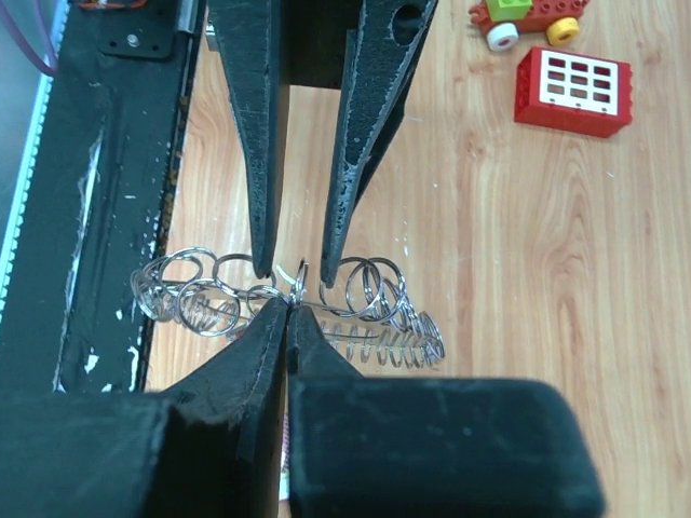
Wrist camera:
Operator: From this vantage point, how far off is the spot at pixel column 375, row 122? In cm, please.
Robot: 13.0 cm
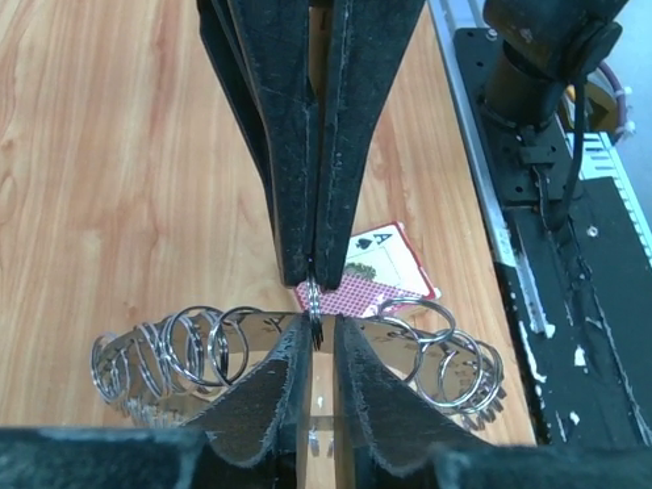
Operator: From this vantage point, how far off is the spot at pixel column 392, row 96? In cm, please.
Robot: 50.6 cm
